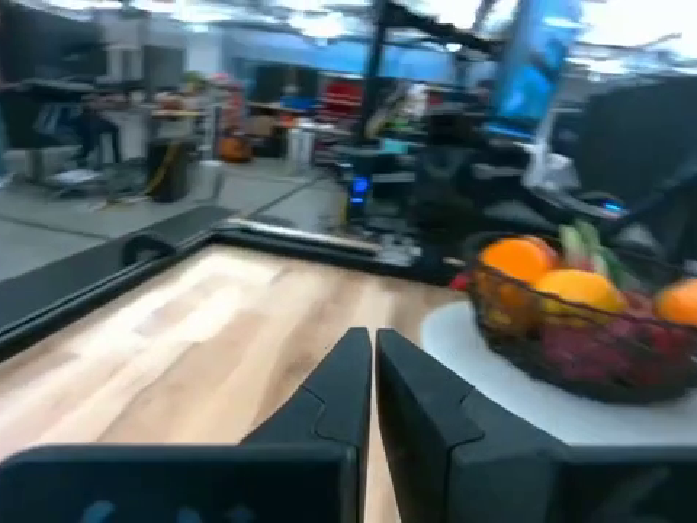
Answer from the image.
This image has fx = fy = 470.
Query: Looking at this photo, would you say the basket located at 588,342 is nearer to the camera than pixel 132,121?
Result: Yes.
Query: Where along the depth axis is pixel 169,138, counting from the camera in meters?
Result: 3.55
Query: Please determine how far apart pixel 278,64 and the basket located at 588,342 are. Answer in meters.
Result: 4.60
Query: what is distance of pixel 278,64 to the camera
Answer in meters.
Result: 4.47
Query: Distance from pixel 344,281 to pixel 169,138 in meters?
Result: 3.40
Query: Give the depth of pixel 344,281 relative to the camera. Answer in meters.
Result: 0.59
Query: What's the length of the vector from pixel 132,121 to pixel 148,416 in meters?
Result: 3.90
